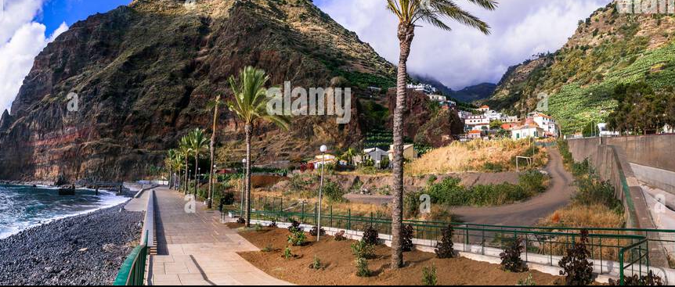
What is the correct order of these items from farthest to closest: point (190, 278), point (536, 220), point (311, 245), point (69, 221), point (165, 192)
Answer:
1. point (165, 192)
2. point (69, 221)
3. point (536, 220)
4. point (311, 245)
5. point (190, 278)

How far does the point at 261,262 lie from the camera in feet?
41.2

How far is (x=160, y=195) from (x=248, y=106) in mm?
32459

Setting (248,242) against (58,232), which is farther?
(58,232)

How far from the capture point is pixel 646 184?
2448 centimetres

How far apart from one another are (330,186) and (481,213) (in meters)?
13.7

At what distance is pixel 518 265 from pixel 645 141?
26.0 metres

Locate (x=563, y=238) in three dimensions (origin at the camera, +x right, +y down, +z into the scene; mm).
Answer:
(5458, 2323, 11632)

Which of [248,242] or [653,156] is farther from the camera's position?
[653,156]

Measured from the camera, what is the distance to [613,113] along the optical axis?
59.0 meters

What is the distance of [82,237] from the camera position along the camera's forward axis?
2288 cm

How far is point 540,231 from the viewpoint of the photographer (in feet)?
39.2

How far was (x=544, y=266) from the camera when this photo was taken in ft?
29.8

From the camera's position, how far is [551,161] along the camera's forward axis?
36114 millimetres

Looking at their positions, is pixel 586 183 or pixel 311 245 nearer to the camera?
pixel 311 245

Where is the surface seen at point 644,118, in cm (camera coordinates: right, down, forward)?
(2927, -241, 4618)

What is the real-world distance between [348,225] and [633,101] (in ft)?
170

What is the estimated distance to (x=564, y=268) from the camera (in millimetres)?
8141

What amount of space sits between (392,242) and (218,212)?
66.4 feet

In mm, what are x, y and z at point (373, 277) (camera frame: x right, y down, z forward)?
(745, 2908, 10116)

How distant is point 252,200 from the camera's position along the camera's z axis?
31813mm

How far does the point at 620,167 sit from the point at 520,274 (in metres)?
8.27

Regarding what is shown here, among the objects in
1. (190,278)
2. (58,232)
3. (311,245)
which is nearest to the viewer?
(190,278)
